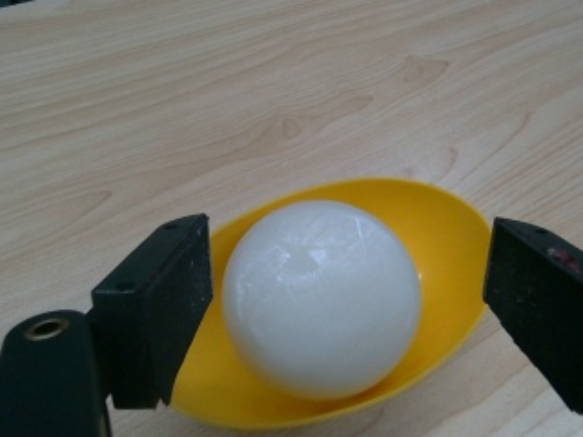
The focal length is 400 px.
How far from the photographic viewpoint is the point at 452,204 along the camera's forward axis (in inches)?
5.88

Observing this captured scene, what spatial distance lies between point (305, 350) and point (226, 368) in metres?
0.036

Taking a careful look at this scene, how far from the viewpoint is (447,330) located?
13.1 centimetres

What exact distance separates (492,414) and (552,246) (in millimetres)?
119

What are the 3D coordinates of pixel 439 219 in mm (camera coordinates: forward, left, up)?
(152, -58, 0)

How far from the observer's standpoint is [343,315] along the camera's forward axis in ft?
0.384

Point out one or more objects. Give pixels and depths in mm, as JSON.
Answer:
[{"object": "white ball", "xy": [321, 301], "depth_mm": 119}, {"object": "shallow yellow bowl", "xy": [447, 223], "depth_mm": 151}]

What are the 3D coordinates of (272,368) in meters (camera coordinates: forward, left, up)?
(0.117, 0.006, -0.045)

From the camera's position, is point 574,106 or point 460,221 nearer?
point 460,221

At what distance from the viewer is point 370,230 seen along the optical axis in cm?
13.1

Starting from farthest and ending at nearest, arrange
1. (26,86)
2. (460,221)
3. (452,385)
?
(26,86)
(452,385)
(460,221)

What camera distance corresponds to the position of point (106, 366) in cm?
6.9

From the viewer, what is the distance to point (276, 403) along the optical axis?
0.425 feet

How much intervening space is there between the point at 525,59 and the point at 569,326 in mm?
269

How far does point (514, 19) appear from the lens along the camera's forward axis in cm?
29.4

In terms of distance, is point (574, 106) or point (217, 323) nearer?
point (217, 323)

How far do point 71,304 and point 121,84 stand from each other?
0.137m

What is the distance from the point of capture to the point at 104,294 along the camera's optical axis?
0.067 meters
